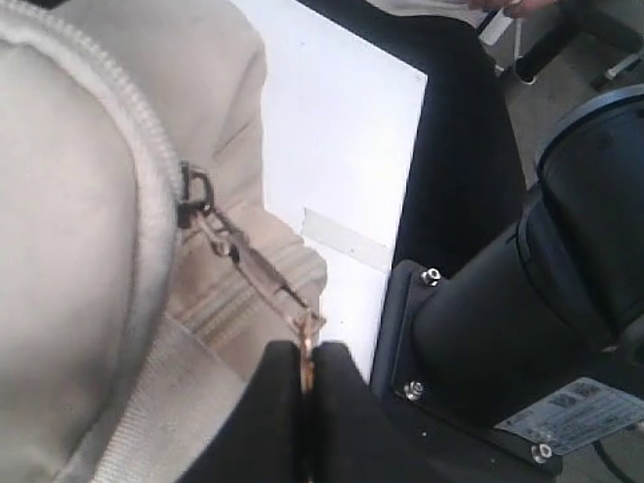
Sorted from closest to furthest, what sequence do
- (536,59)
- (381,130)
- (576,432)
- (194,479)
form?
1. (194,479)
2. (576,432)
3. (381,130)
4. (536,59)

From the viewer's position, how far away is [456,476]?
0.292 m

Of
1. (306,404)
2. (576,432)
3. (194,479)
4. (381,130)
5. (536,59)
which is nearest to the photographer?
(194,479)

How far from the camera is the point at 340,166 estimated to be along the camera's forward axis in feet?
1.304

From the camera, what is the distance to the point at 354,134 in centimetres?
42.4

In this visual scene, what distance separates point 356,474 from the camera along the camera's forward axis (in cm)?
7.7

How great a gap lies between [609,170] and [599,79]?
2287mm

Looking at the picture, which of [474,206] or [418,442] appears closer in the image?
[418,442]

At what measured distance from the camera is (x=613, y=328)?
0.235m

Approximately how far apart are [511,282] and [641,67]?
7.663ft

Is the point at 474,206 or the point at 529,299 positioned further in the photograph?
the point at 474,206

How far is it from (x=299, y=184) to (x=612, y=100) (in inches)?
6.81

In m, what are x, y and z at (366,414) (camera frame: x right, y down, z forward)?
(0.006, 0.023, 0.091)

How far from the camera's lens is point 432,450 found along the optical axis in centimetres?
29.4

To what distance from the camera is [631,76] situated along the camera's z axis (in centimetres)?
226.0

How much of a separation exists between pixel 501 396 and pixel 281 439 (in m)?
0.226

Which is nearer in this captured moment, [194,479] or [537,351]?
[194,479]

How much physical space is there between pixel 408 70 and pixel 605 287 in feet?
1.007

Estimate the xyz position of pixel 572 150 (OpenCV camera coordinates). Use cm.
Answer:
(9.5, -3.5, 25.3)

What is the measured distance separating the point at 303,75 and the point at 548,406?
258 millimetres

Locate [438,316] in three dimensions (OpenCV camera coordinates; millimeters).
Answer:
(53, 34, 306)

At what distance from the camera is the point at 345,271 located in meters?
0.344

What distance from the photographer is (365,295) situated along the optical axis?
1.118ft
